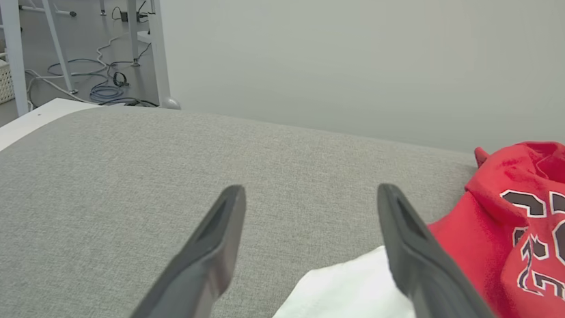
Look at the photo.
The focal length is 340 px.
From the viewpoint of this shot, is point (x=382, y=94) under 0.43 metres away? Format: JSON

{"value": false}

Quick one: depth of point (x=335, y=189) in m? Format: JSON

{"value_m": 0.338}

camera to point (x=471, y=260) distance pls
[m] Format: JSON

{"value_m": 0.250}

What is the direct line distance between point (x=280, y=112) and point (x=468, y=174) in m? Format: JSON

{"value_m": 0.415}

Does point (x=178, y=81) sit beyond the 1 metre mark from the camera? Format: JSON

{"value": false}

